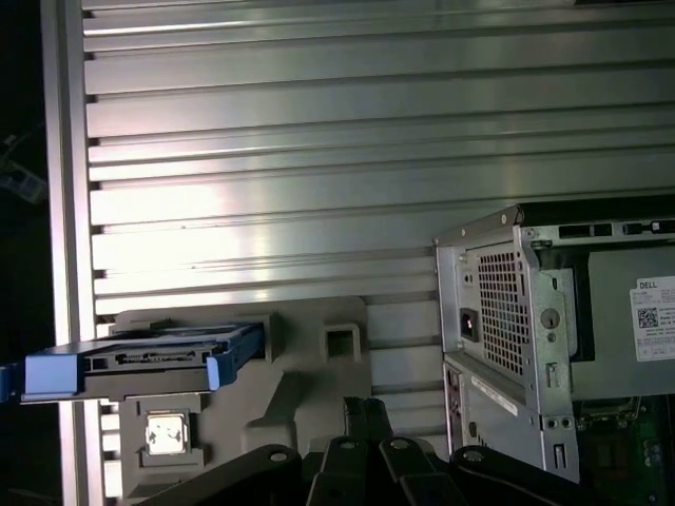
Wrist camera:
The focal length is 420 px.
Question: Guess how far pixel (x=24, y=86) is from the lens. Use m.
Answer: 1.207 m

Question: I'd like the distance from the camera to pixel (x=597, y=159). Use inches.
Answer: 15.0 in

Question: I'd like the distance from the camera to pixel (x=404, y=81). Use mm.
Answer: 382 mm

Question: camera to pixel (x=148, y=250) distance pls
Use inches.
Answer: 14.6 in

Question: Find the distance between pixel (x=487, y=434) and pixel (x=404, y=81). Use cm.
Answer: 30.2 cm

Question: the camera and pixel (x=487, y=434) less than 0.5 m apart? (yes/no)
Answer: Yes

